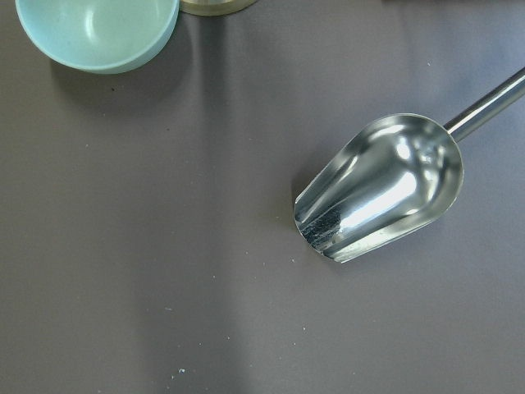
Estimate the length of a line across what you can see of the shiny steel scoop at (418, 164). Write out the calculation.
Actual size ~ 9.6 cm
Edges: (394, 114), (443, 213)
Size in pixels = sqrt((443 - 394)**2 + (213 - 114)**2) = 110 px
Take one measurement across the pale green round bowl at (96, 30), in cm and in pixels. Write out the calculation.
Actual size ~ 11.2 cm
Edges: (29, 37), (170, 37)
Size in pixels = 170 - 29 = 141 px
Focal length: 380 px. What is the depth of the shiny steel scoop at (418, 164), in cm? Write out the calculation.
Distance = focal length * actual size / size in pixels = 380 * 9.6 / 110 = 33.2 cm
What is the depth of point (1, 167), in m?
0.357
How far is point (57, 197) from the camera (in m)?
0.357
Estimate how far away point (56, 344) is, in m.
0.353
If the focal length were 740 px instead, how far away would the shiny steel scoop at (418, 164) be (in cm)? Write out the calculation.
Distance = focal length * actual size / size in pixels = 740 * 9.6 / 110 = 64.6 cm
